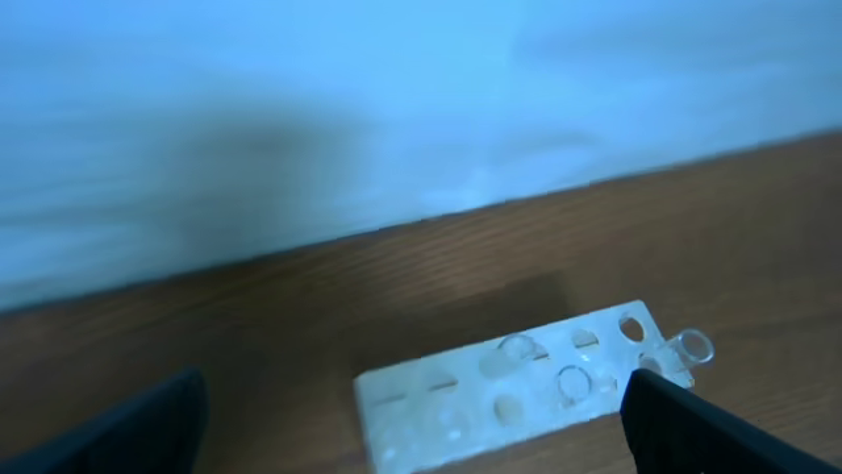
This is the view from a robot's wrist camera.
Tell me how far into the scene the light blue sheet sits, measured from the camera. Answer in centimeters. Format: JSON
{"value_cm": 24.6}
